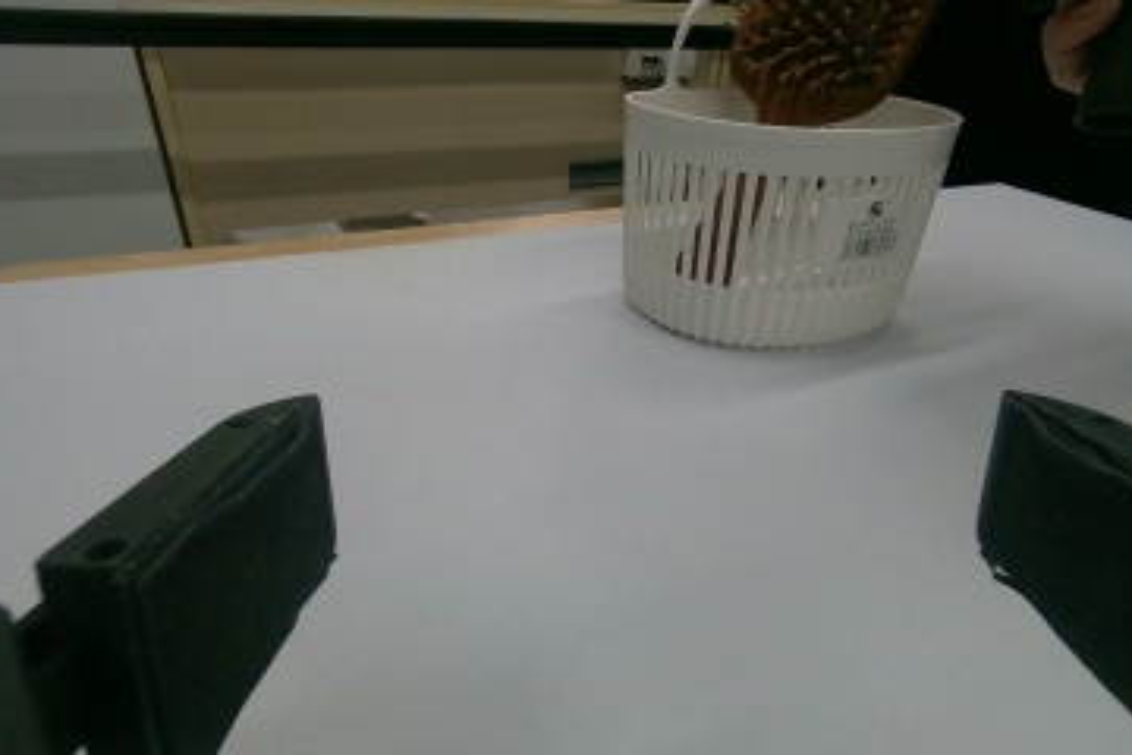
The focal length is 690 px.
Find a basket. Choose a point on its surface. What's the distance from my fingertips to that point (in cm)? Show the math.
Where the fingertips would meet: pixel (640, 423), depth: about 11.4 cm
Basket: pixel (781, 221), depth: about 28.5 cm
Ahead = object depth - fingertip depth = 28.5 - 11.4 = 17.1 cm
Right of the fingertips: about 7.3 cm
Down from the fingertips: about -7.3 cm
Distance = sqrt(ahead^2 + right^2 + down^2) = sqrt(17.1^2 + 7.3^2 + (-7.3)^2) = 20.0 cm
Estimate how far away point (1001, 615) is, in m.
0.188
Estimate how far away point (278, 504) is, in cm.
7.7
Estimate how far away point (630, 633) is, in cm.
17.8
